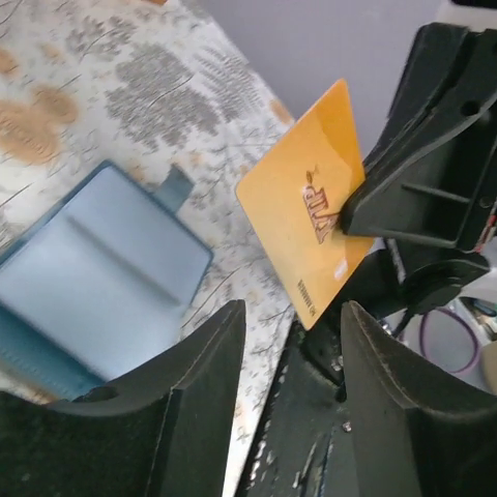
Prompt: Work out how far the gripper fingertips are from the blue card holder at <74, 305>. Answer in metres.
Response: About 0.14 metres from the blue card holder at <74, 305>.

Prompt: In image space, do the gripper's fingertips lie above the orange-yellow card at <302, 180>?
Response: No.

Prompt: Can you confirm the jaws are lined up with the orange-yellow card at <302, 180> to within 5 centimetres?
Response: yes

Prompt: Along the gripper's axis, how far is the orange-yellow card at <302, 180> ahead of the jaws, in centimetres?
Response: 3 centimetres in the pointing direction.

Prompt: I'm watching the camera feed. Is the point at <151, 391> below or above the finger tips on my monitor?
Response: In the 2D image, the point at <151, 391> is below the finger tips.

